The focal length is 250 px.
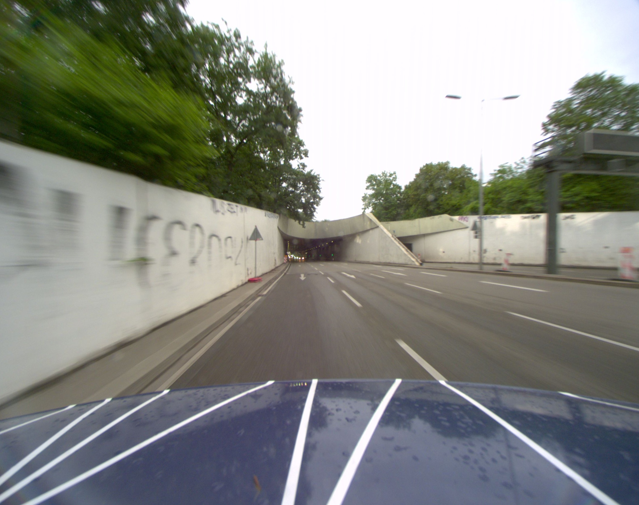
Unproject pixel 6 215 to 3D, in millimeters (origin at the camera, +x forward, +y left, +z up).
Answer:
(2441, 3161, 377)

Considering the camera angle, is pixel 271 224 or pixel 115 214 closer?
pixel 115 214

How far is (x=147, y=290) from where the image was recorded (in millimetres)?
4585

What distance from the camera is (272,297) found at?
32.6 feet

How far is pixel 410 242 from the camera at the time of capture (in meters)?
51.6

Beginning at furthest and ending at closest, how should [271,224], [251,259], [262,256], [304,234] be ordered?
1. [304,234]
2. [271,224]
3. [262,256]
4. [251,259]

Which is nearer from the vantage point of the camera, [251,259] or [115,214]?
[115,214]

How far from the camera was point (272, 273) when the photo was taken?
797 inches

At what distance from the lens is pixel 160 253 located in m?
4.98

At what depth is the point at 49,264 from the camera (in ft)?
9.36

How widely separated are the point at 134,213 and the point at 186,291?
2.47 meters

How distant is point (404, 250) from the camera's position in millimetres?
26312

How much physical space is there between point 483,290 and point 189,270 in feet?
34.1

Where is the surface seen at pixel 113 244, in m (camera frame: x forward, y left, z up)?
(3.80, 3.23, 0.13)

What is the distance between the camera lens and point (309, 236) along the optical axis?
5338 cm

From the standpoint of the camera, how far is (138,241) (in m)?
4.38

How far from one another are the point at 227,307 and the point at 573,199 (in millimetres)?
32749

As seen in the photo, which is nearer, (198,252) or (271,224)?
(198,252)

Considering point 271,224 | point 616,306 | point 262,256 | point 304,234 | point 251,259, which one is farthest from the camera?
point 304,234

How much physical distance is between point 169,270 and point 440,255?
43.1 meters

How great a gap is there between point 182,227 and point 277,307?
362 centimetres

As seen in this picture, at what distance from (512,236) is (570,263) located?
645cm

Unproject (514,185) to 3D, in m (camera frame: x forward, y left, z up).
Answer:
(29.52, -22.82, 7.80)
